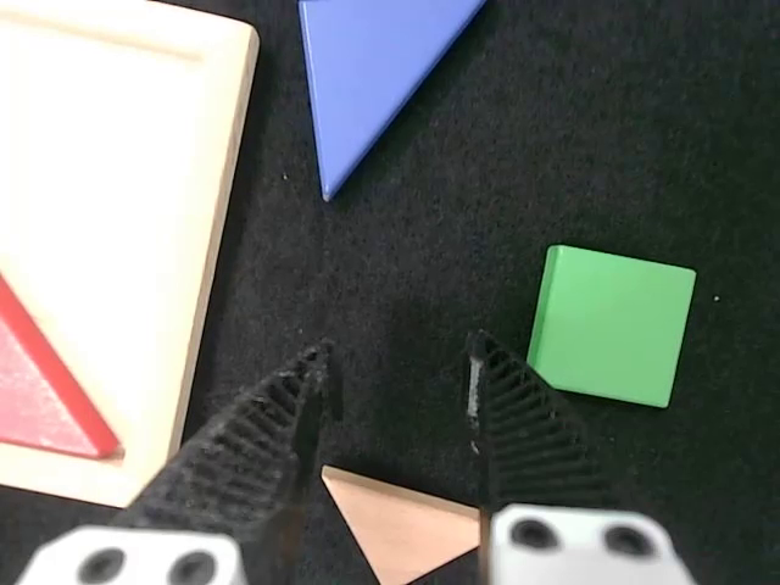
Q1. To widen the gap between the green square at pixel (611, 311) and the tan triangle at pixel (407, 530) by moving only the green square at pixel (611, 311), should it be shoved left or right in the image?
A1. right

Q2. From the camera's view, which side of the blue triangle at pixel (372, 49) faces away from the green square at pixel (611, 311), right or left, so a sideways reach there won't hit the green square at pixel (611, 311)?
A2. left

